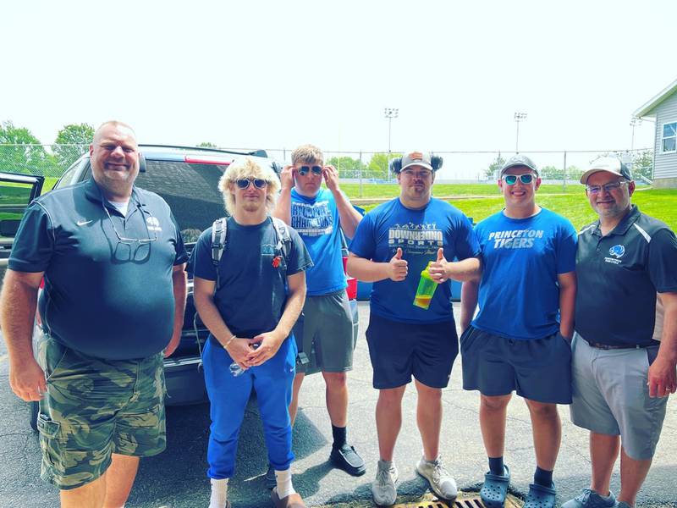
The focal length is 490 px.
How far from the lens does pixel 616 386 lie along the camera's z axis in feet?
8.43

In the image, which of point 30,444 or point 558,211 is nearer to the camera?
point 30,444

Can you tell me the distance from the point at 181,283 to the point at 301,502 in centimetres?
139

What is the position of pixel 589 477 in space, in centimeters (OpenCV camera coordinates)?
(160, 142, 313)

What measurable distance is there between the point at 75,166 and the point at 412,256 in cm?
243

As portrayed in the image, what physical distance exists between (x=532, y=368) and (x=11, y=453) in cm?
343

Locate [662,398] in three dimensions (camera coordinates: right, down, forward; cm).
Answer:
(167, 74, 253)

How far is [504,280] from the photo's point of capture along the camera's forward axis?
2846 mm

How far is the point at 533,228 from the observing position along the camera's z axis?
2826mm

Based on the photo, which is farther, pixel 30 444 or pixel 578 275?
pixel 30 444

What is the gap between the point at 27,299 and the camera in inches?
84.7

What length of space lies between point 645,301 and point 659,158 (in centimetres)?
2436

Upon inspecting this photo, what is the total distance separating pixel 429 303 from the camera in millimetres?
2930

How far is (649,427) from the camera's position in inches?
99.3

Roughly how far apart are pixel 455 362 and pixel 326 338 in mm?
2627

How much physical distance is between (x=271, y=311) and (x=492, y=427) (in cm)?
152

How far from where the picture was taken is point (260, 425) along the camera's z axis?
12.6 feet

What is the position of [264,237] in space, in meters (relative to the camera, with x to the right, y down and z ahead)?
(-0.40, -0.09, 2.65)

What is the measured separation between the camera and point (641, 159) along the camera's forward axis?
28.1 metres

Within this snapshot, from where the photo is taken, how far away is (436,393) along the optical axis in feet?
9.95

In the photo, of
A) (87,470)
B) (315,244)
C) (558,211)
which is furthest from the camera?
(558,211)

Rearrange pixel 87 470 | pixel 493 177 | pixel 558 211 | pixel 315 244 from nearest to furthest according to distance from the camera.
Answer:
pixel 87 470 < pixel 315 244 < pixel 558 211 < pixel 493 177

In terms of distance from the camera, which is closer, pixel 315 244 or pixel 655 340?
pixel 655 340
